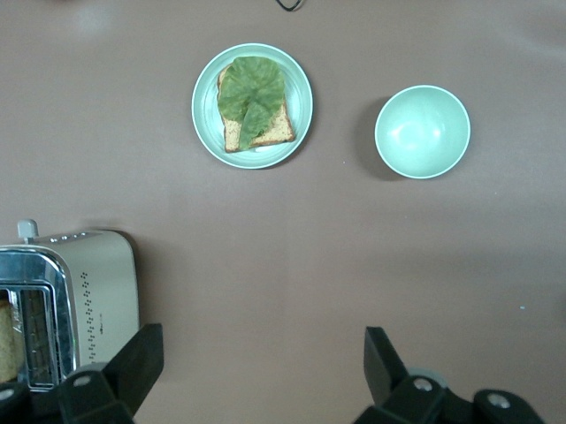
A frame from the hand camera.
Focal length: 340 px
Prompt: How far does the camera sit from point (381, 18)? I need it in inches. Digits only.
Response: 21.2

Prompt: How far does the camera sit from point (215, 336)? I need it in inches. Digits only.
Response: 24.5

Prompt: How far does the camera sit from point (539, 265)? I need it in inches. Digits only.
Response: 21.6

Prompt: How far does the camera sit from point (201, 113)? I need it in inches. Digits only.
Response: 22.4

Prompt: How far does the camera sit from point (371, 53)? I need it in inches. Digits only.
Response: 21.5

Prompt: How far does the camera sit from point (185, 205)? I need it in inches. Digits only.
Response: 23.8

